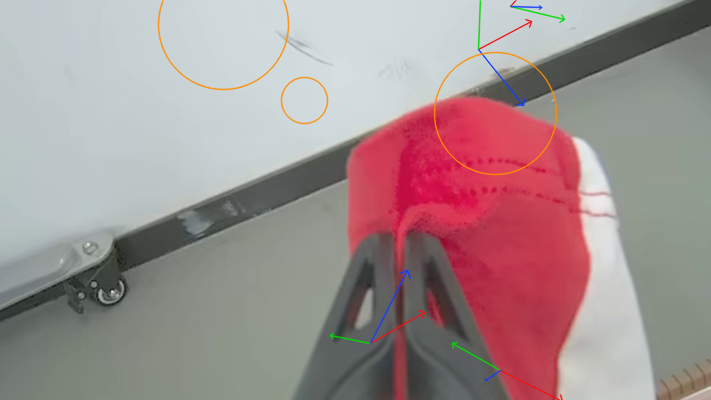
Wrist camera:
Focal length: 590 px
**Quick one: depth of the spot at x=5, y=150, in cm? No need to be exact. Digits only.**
65

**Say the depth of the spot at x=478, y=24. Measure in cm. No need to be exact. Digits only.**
65

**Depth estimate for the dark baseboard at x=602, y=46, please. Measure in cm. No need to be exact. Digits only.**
69

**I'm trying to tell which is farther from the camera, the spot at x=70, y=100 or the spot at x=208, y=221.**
spot at x=208, y=221

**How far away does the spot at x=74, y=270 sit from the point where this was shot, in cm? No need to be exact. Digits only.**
69

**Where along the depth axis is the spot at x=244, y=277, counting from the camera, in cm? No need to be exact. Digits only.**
68

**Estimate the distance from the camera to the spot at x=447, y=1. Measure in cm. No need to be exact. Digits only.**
62

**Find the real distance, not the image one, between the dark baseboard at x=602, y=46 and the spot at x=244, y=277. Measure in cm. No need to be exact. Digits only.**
51

